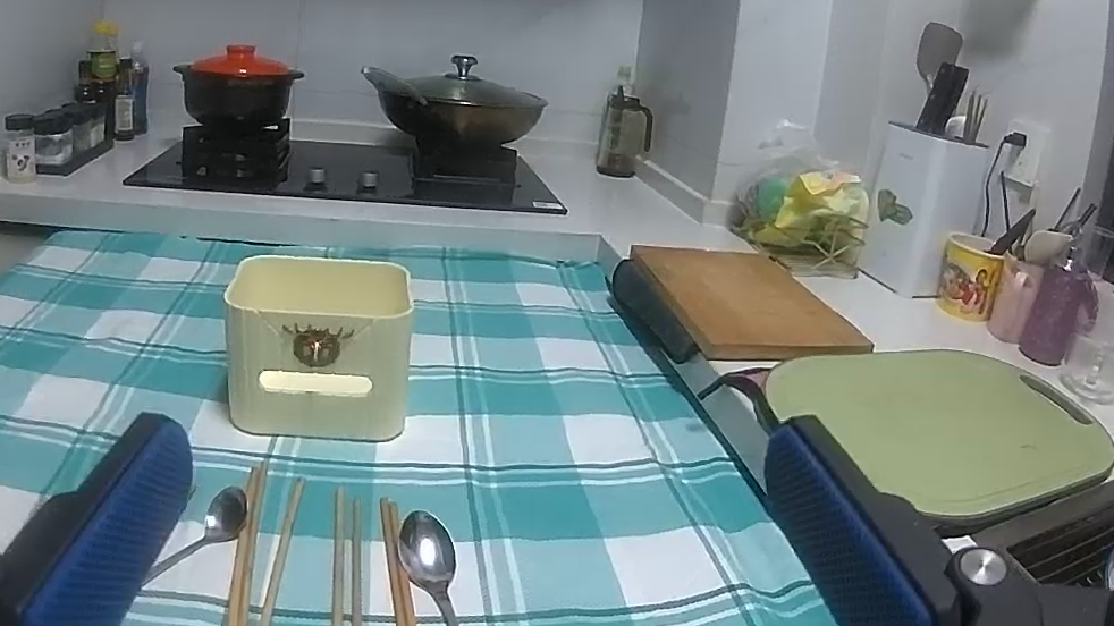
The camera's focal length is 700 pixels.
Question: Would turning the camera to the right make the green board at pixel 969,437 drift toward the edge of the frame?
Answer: no

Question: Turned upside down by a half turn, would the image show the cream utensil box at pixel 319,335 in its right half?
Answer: yes

